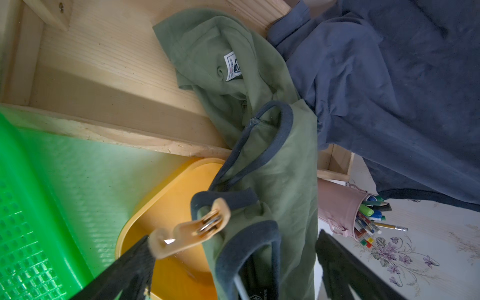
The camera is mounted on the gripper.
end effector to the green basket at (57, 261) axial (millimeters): 13
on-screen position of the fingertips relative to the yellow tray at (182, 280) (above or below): above
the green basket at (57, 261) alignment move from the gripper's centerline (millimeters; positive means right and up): -133, -38
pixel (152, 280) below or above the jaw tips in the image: below
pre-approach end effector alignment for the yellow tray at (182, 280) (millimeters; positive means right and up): -84, -200
